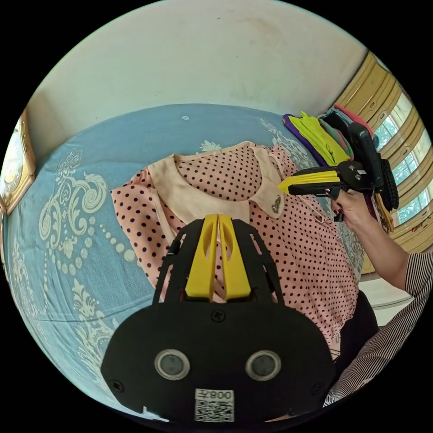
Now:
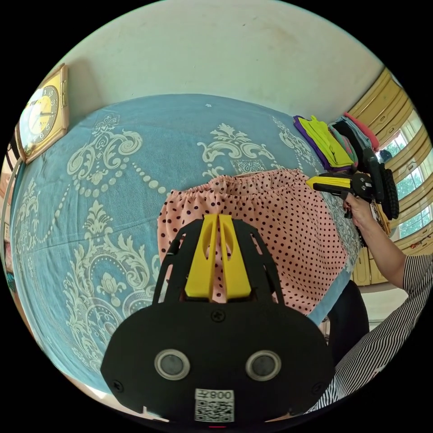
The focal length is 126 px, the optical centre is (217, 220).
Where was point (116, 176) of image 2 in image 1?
[86, 246]
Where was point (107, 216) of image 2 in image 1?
[92, 298]
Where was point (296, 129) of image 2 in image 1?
[288, 130]
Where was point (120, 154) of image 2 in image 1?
[84, 212]
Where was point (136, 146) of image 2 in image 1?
[101, 197]
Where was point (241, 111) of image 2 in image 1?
[225, 119]
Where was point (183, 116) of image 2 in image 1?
[155, 140]
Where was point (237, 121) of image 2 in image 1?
[222, 134]
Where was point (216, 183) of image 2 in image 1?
hidden
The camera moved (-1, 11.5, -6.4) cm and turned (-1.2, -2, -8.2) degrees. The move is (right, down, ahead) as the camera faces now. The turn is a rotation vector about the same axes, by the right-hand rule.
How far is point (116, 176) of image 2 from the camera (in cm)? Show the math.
Match in image 1: (86, 246)
Lens distortion: too large to triangulate
Depth ≈ 23.4 cm
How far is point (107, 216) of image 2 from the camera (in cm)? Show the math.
Match in image 1: (92, 298)
Lens distortion: too large to triangulate
Depth ≈ 20.6 cm
